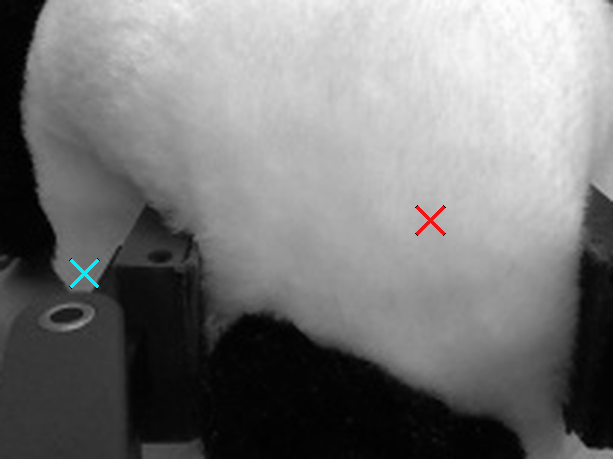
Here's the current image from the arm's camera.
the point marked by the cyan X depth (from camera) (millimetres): 108
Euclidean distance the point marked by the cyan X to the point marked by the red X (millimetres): 62
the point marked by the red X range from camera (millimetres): 75
